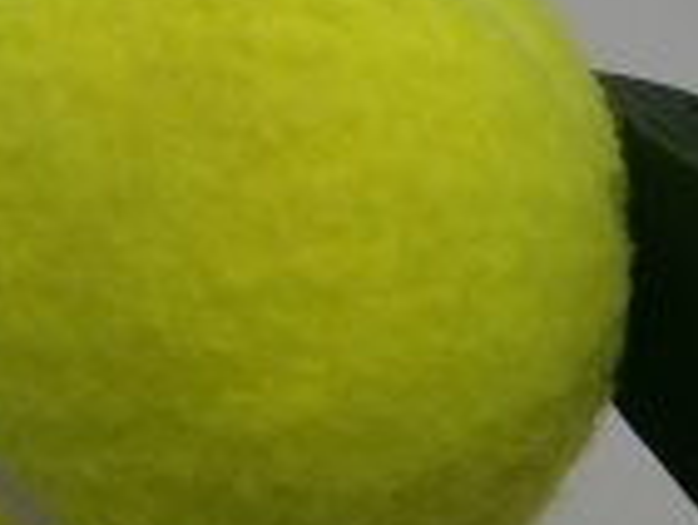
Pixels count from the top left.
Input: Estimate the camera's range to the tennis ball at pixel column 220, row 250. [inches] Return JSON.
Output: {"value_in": 3.0}
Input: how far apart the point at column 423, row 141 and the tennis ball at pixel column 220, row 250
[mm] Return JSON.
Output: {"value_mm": 17}
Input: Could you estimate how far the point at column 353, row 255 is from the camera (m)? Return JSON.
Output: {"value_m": 0.078}
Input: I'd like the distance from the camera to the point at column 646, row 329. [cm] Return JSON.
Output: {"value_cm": 10.5}
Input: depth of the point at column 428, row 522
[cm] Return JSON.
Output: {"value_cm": 8.4}
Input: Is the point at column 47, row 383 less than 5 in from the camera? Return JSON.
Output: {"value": true}
